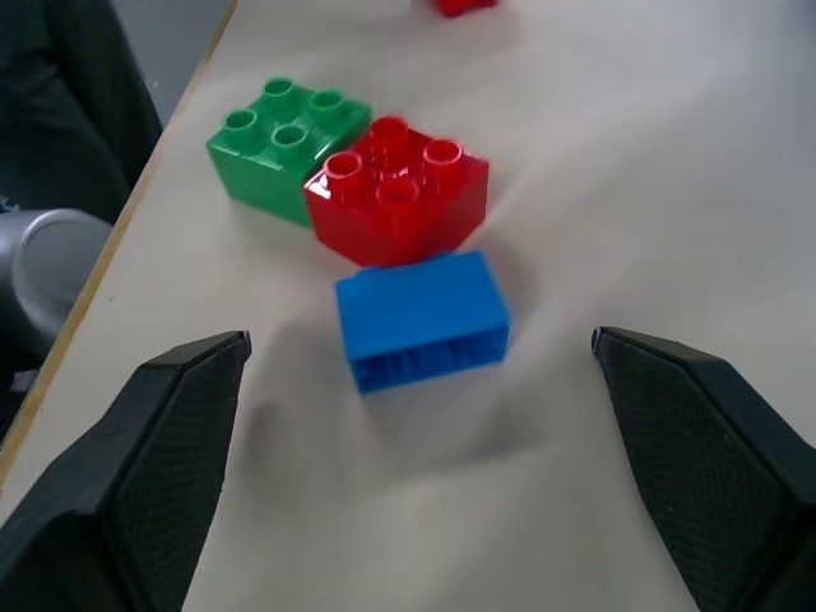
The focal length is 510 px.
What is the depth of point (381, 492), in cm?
9.2
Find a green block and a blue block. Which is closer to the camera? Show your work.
Green block: at (283, 143), depth ≈ 12.2 cm
Blue block: at (421, 320), depth ≈ 9.5 cm
Compare the depths: 9.5 < 12.2
Answer: blue block
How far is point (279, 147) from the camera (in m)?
0.117
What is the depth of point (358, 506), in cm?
9.1
